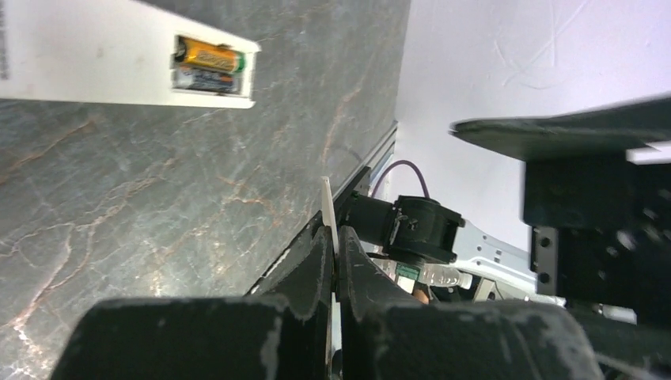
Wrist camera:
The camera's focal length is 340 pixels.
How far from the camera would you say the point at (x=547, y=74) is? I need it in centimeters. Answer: Maybe 58.1 centimeters.
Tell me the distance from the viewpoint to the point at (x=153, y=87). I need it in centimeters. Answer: Around 13.0 centimeters.
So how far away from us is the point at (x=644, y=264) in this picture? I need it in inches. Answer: It's about 6.1 inches away.
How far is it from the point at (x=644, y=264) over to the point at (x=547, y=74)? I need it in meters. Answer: Around 0.531 meters, point to point.
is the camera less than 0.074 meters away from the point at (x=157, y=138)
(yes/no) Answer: no
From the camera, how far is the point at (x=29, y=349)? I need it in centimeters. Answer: Somewhere near 13.2 centimeters.
